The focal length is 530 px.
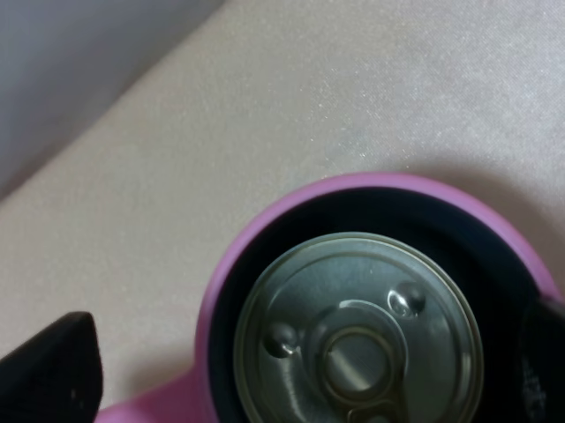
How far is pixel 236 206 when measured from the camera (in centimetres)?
19.0

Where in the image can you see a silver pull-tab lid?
(357,335)

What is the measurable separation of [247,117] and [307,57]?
31mm

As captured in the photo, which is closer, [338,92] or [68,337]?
[68,337]

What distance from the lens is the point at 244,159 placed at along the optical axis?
193 mm

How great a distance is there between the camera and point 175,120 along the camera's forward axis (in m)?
0.20

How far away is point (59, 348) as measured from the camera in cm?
10.0

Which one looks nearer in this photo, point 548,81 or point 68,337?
point 68,337

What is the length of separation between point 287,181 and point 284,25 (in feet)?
0.20

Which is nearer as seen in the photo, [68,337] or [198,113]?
[68,337]

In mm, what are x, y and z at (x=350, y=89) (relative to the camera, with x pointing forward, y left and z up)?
(190, -23, 44)

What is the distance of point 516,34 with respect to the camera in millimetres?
183

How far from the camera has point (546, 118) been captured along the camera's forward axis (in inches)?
6.96

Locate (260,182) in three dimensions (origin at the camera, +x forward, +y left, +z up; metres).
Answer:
(0.190, 0.009, 0.011)

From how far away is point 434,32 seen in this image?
18.9 cm

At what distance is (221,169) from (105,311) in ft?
0.21

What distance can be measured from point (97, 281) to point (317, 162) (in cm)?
9.0

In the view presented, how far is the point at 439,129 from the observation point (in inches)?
7.18
